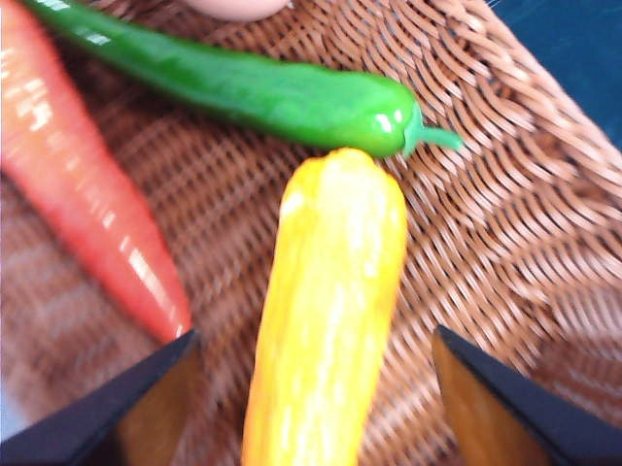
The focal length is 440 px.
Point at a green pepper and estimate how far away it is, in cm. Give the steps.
Pixel: (272, 91)
Opposite edges: (77, 45), (462, 139)
Apparent span = sqrt((462 - 77)^2 + (139 - 45)^2) = 396 px
Physical span ≈ 15.4 cm
Distance from the camera = focal length * physical span / apparent span = 440 * 15.4 / 396 = 17.1 cm
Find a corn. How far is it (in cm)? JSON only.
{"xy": [330, 311], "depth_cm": 14.4}
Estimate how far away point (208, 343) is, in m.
0.194
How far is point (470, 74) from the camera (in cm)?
16.1
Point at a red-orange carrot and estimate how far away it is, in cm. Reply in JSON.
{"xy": [87, 195], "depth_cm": 16.4}
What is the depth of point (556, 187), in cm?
16.0
